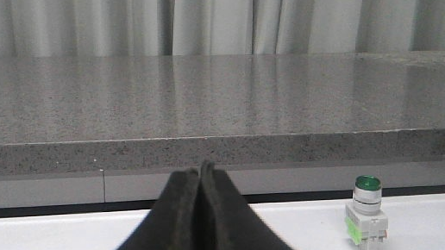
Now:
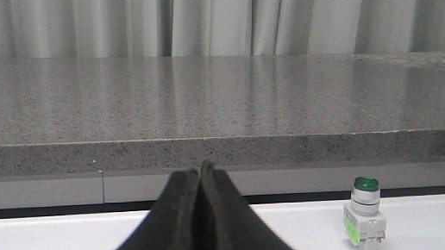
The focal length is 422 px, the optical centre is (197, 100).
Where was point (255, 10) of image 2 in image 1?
[256, 9]
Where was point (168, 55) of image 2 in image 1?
[169, 54]
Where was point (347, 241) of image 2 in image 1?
[349, 241]
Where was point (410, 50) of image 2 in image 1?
[412, 49]
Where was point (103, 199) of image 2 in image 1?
[104, 198]
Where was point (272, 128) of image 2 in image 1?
[273, 127]
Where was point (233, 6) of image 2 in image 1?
[234, 5]
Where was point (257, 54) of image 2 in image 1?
[258, 53]
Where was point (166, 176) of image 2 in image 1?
[166, 175]
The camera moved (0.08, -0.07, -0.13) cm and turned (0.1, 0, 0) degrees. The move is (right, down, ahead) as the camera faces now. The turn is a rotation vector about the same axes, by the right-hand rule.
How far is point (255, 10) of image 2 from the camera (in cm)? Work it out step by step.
Match in image 1: (256, 9)
Lens distortion: small
Corrected for the turn = (256, 9) rotated by (-0.1, 0, 0) degrees = (256, 10)
Disparity in x = 256 − 255 = 1 px, too small to triangulate
Estimated depth ≈ 116.2 cm
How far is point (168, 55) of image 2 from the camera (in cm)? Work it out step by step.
Match in image 1: (169, 54)
Lens distortion: small
Corrected for the turn = (169, 54) rotated by (-0.1, 0, 0) degrees = (169, 55)
Disparity in x = 169 − 168 = 1 px, too small to triangulate
Estimated depth ≈ 118.2 cm
